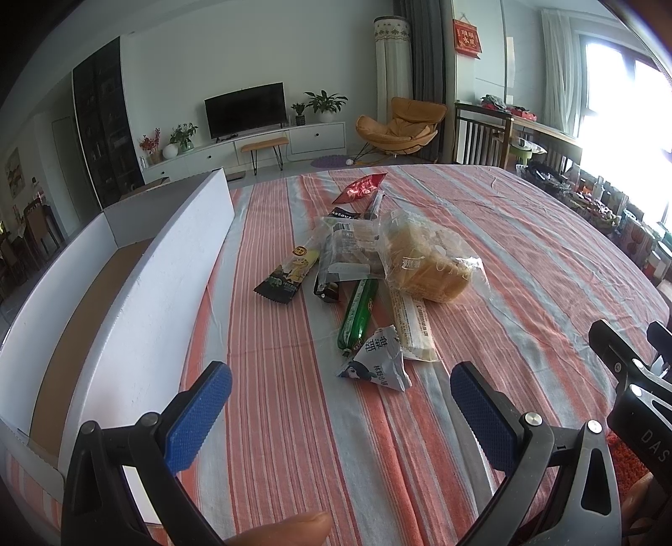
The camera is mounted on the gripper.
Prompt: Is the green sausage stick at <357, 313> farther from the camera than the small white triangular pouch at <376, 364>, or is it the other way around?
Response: the green sausage stick

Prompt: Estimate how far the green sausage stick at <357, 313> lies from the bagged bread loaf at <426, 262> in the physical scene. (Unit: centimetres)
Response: 8.1 centimeters

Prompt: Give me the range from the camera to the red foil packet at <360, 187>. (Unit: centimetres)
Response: 46.6 centimeters

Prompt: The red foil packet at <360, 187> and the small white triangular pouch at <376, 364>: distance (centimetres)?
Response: 37.2 centimeters

